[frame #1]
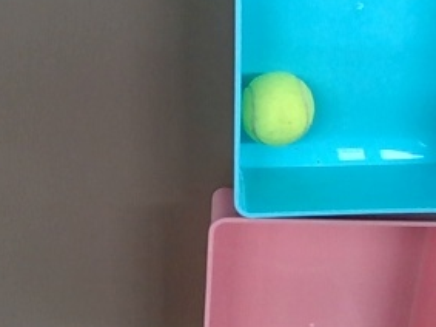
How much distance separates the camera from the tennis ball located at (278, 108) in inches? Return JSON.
{"estimate_in": 20.4}
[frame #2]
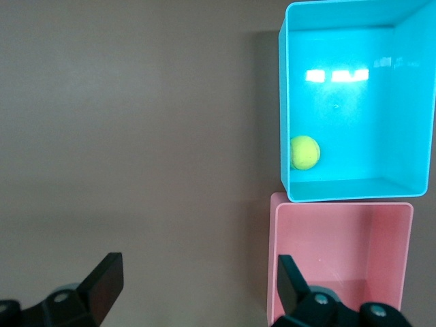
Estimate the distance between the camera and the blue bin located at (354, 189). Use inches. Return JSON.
{"estimate_in": 19.3}
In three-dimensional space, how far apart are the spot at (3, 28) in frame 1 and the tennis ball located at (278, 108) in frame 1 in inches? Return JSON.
{"estimate_in": 10.1}
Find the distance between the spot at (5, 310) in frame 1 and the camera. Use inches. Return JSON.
{"estimate_in": 24.2}
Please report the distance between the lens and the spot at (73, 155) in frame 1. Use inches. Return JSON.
{"estimate_in": 22.4}
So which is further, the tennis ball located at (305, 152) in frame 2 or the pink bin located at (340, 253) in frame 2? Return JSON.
{"estimate": "pink bin"}
